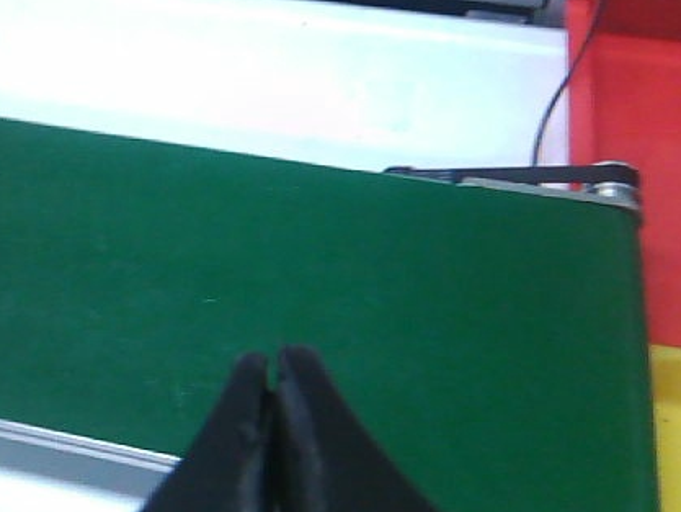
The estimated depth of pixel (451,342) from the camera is 33.6 cm.
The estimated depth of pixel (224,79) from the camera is 50.2 cm.
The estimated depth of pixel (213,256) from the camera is 35.3 cm.
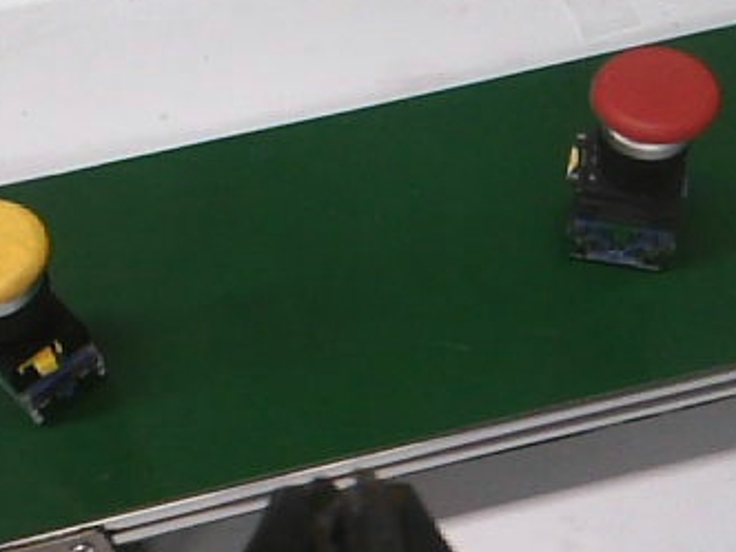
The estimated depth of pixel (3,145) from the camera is 52.3 cm.
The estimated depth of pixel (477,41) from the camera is 55.2 cm.
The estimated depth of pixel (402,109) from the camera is 43.3 cm.
